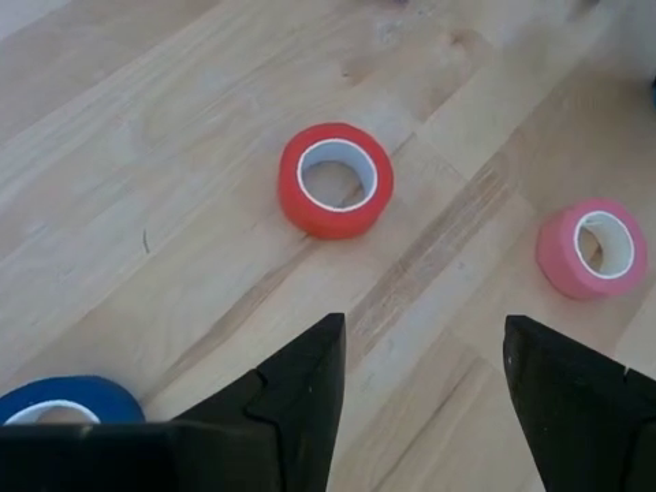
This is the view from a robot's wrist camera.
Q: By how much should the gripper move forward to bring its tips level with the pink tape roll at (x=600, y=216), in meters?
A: Roughly 0.169 m.
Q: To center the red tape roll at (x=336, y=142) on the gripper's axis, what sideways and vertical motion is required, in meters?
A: Left by 0.035 m / up by 0.028 m.
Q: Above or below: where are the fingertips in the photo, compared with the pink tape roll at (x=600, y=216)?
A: Below.
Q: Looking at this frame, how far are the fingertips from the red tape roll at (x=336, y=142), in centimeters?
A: 15.7 cm.
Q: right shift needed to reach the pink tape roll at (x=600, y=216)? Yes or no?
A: Yes
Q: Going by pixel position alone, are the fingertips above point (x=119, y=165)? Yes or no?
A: No.
